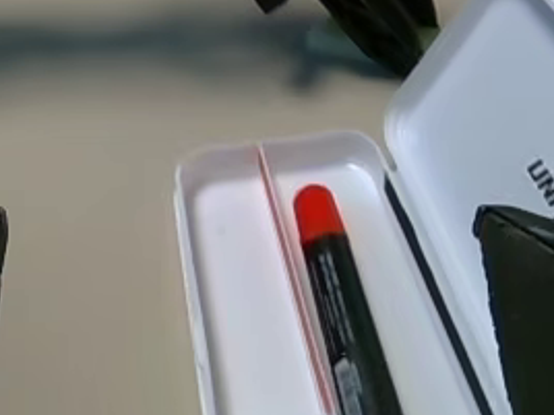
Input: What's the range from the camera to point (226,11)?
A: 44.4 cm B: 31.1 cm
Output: A
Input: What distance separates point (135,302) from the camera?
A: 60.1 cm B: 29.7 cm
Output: B
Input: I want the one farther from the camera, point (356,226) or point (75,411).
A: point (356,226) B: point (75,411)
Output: A
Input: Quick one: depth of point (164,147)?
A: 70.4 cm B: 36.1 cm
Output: B
